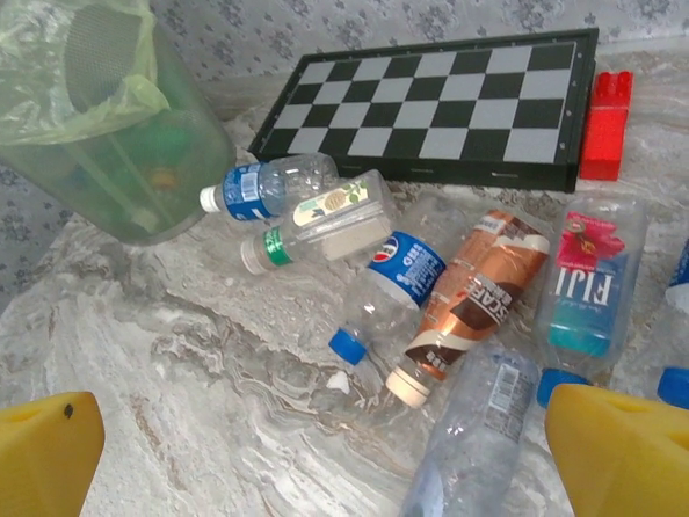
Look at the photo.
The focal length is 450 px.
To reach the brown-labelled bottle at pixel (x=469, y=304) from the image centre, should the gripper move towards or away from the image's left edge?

Away from.

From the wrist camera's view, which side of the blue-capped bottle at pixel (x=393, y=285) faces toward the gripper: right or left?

Left.

